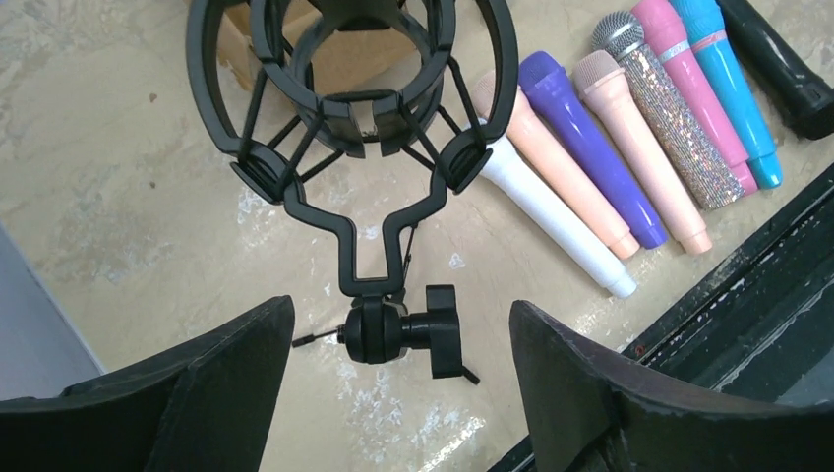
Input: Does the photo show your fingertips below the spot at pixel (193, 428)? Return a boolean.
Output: False
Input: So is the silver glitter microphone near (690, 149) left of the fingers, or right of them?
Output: right
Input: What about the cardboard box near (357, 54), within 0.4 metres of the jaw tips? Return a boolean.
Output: True
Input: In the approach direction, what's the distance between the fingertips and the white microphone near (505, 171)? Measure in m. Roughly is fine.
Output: 0.25
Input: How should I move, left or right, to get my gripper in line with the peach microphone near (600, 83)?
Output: right
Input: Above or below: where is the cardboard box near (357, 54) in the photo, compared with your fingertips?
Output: Above
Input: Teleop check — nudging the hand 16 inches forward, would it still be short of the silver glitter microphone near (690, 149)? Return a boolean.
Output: False
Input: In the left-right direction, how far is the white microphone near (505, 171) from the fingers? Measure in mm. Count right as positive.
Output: +88
